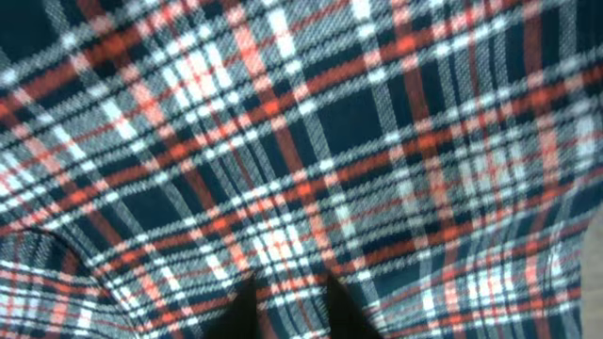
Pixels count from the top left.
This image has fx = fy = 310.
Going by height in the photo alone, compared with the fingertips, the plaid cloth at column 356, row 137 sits higher.
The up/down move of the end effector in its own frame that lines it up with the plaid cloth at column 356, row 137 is 3.5 cm up.
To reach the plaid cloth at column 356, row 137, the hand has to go right.
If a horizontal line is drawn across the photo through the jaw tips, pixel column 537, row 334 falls below it.
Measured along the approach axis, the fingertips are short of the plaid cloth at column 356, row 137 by 3.4 cm.
